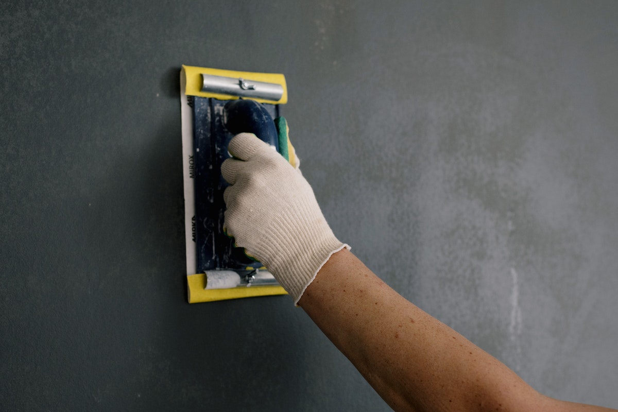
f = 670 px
how far away is the blue float body at <212, 178> from the glove cuff at <311, 276>
Roughly is fine. Write numbers in words.
seven inches

how far away is the dark blue handle at <250, 120> from the white knit glove at <275, 214>
Roughly is fine. Write numbers in words.
four inches

how far away is the surface at <37, 320> from the surface at <545, 252>
Roughly is fine. Write numbers in words.
twenty-four inches

how far away is the surface at <136, 343> from the surface at <402, 121>
Roughly is fine. Write numbers in words.
fifteen inches

Depth of the dark blue handle from the viewer? Roughly is fine. Write numbers in words.
twenty-five inches

